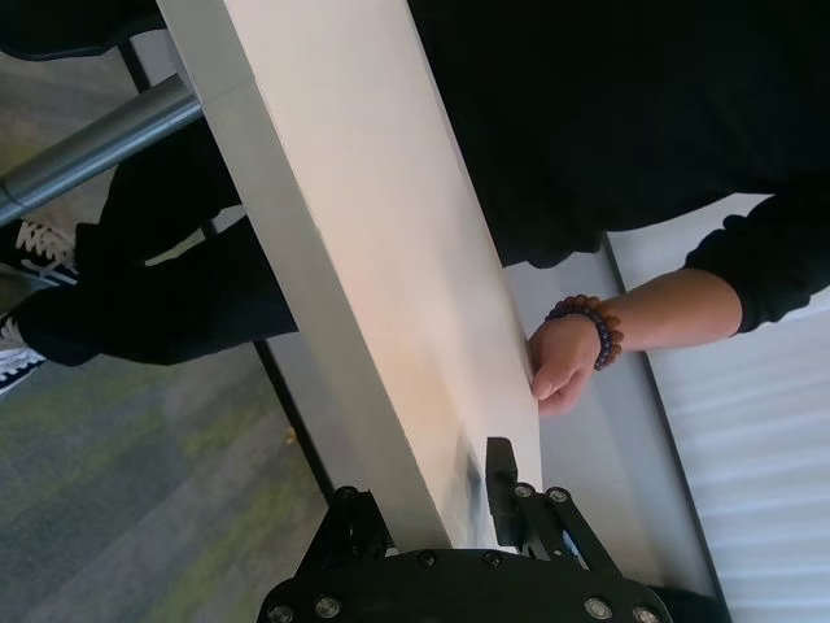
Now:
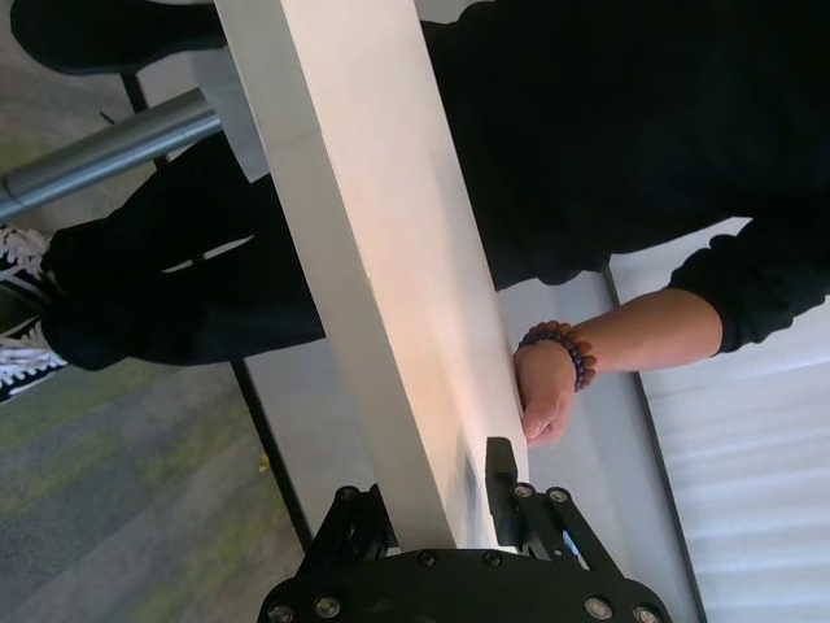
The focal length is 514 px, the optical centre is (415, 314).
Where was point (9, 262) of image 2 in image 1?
[48, 259]
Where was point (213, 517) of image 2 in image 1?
[248, 485]
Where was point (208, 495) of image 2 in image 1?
[242, 465]
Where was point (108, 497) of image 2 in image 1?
[155, 469]
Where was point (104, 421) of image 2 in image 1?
[145, 401]
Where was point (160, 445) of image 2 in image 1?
[196, 422]
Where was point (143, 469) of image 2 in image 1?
[183, 443]
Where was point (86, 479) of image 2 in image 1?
[134, 453]
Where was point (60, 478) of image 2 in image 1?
[112, 453]
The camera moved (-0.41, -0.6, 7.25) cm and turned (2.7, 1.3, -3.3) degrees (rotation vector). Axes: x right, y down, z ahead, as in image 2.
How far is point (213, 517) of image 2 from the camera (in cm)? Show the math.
Match in image 1: (248, 485)
Lens distortion: small
With the camera's turn undone = (248, 485) rotated by (-2.7, -1.3, 3.3) degrees = (222, 503)
Parallax in y = 503 - 517 = -14 px
Pixels from centre = 503 - 314 = 189 px
Depth = (focal length · move down - pixels from centre · move ahead) / parallax = (514 · (-0.6) - 189 · 7.25) / (-14) = (-308.4 - 1370.25) / (-14) = -1678.65 / (-14) = 119.9 cm
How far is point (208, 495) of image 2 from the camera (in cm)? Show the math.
Match in image 1: (242, 465)
Lens distortion: small
With the camera's turn undone = (242, 465) rotated by (-2.7, -1.3, 3.3) degrees = (217, 482)
Parallax in y = 482 - 495 = -13 px
Pixels from centre = 482 - 314 = 168 px
Depth = (focal length · move down - pixels from centre · move ahead) / parallax = (514 · (-0.6) - 168 · 7.25) / (-13) = (-308.4 - 1218) / (-13) = -1526.4 / (-13) = 117.4 cm
